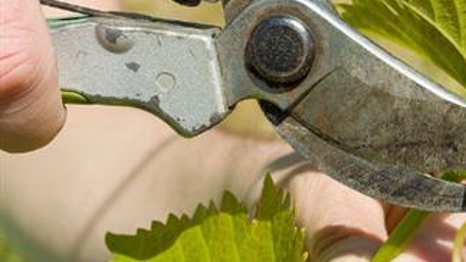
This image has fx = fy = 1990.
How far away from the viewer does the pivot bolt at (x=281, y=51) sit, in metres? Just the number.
0.477
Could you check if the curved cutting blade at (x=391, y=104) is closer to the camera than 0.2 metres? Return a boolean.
False
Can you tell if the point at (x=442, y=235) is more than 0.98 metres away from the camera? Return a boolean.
False
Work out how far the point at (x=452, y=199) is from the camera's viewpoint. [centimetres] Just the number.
47.0
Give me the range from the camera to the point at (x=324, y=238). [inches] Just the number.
20.6
